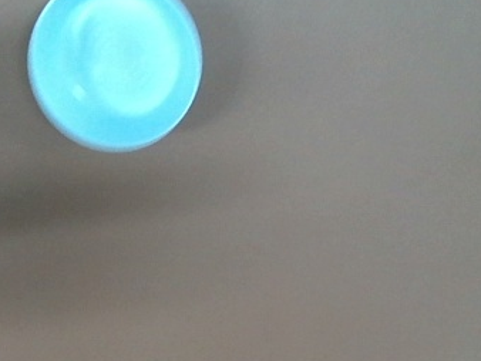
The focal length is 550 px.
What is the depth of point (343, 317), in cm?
54.5
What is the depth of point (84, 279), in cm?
51.9
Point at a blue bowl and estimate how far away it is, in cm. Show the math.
Location: (114, 54)
Edge pixels: (29, 61), (201, 61)
Size in pixels = 201 - 29 = 172 px
Physical size ≈ 12.4 cm
Depth = focal length · physical size / size in pixels = 550 · 12.4 / 172 = 39.7 cm
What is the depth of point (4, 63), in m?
0.428
